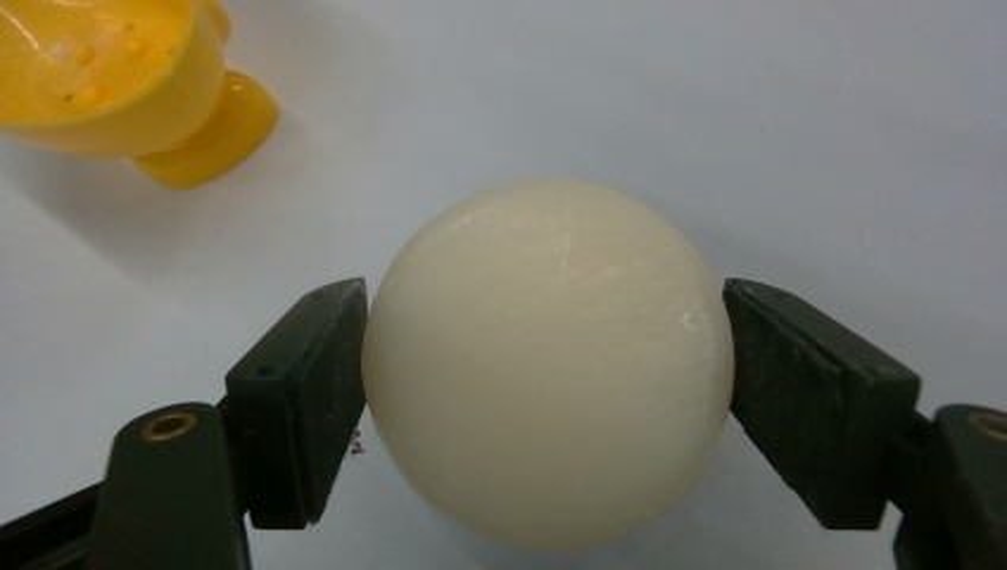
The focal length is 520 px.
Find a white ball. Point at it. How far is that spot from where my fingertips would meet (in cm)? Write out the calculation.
Where the fingertips would meet: at (543, 314), depth ≈ 11.2 cm
White ball: at (549, 357), depth ≈ 7.7 cm
Forward = object depth − fingertip depth = 7.7 − 11.2 = -3.5 cm
Right of the fingertips ≈ -0.2 cm
Down from the fingertips ≈ 0.4 cm
Total distance = √(forward² + right² + down²) = √((-3.5)² + (-0.2)² + 0.4²) = 3.5 cm
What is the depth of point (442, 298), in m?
0.081
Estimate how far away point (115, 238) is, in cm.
17.9
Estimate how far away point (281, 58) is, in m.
0.195
